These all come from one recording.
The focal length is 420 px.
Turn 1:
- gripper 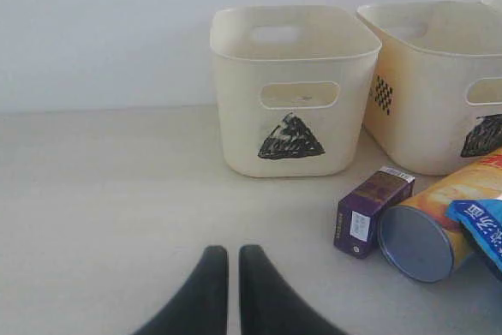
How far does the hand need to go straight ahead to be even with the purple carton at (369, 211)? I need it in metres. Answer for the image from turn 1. 0.223 metres.
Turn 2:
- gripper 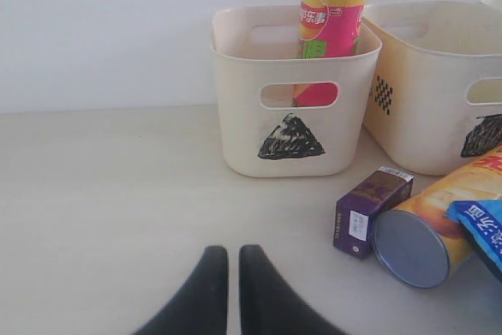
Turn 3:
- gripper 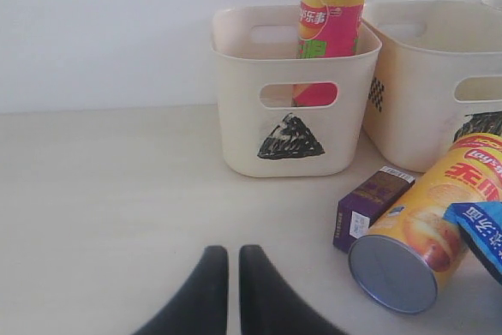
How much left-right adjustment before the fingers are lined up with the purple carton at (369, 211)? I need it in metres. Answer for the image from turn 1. Right 0.112 metres.
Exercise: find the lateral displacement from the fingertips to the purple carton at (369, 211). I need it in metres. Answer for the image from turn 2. Right 0.112 metres.
